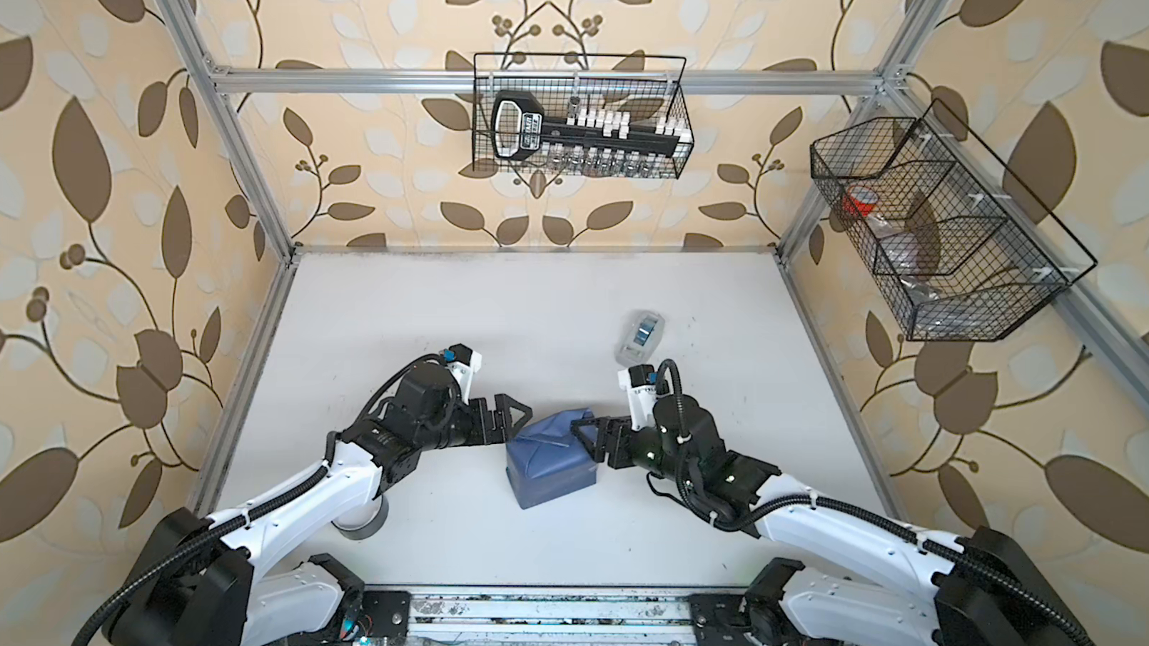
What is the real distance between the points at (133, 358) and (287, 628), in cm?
46.9
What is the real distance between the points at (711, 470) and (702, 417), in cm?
7.2
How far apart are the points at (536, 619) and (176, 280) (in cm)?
78.4
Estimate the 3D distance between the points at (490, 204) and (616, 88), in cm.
36.9
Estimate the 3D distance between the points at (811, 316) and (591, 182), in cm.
57.6
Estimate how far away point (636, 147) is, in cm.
86.6
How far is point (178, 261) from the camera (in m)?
0.884
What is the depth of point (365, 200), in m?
1.153
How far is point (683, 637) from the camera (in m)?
0.747
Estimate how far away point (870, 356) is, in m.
0.995
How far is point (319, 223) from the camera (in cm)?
120.8
